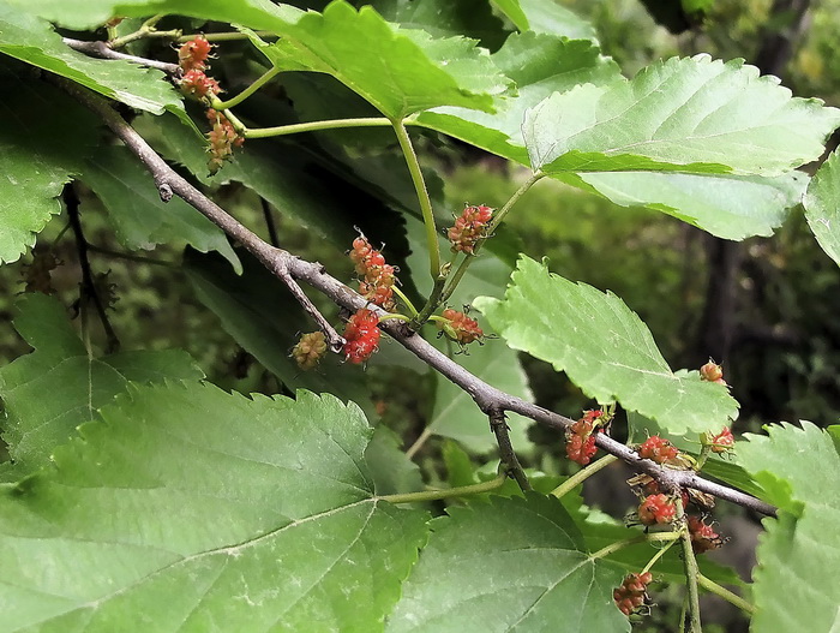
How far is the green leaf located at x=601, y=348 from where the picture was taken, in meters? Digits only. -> 0.222
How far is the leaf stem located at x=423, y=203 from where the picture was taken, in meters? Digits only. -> 0.244
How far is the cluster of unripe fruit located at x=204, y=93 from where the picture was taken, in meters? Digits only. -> 0.271
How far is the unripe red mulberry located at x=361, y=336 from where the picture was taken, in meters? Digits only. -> 0.244
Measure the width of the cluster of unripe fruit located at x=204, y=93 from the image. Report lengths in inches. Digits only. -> 0.3
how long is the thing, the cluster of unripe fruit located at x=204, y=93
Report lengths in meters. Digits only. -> 0.031
